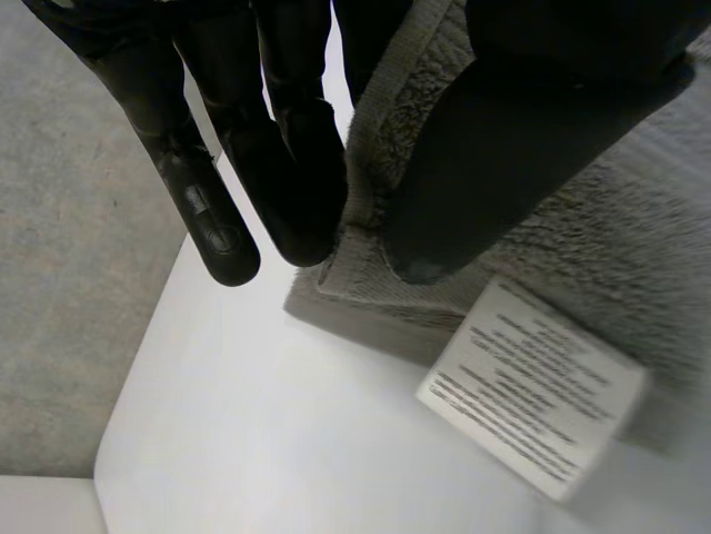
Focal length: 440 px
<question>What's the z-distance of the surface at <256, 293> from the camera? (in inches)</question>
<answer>16.0 inches</answer>
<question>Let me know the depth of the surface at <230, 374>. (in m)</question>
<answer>0.389 meters</answer>
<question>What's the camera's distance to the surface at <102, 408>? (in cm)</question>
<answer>58.8 centimeters</answer>
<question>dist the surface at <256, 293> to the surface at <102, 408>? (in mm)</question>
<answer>352 millimeters</answer>
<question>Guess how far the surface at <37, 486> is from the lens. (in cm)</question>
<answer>51.8 centimeters</answer>
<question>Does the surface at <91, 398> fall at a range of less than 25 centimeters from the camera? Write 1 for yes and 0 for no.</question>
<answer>0</answer>
